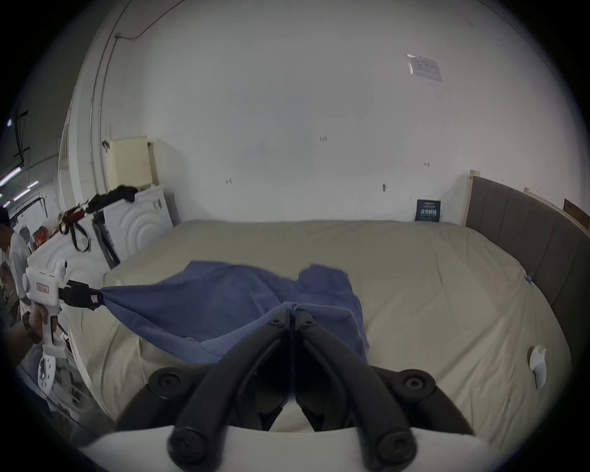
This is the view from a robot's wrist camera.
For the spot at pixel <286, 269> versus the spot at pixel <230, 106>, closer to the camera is the spot at pixel <286, 269>.
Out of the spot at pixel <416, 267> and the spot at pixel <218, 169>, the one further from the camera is the spot at pixel <218, 169>.
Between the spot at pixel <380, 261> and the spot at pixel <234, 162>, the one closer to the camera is the spot at pixel <380, 261>.
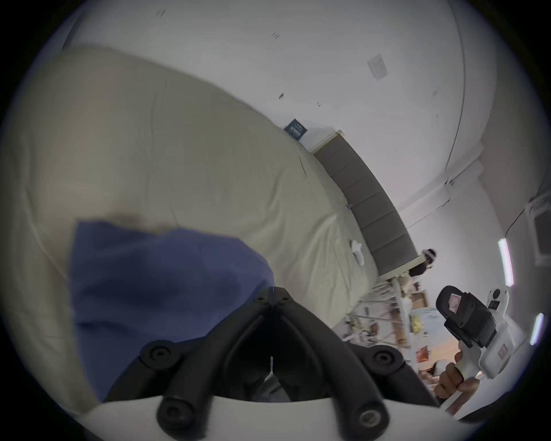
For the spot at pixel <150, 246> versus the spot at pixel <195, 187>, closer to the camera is the spot at pixel <150, 246>.
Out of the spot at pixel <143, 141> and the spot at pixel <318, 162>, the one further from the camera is the spot at pixel <318, 162>.
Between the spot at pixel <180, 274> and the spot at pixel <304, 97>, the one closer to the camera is the spot at pixel <180, 274>.
